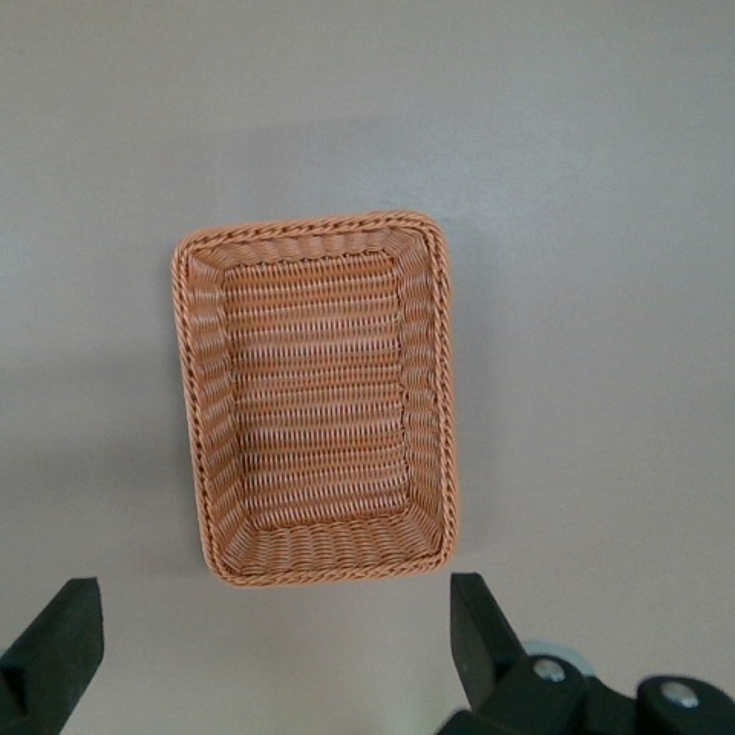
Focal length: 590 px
the basket located at column 314, row 320 in-plane end effector correction (inches; positive means right and down)	(1, -2)
the basket located at column 314, row 320 distance along gripper axis (inches)	17
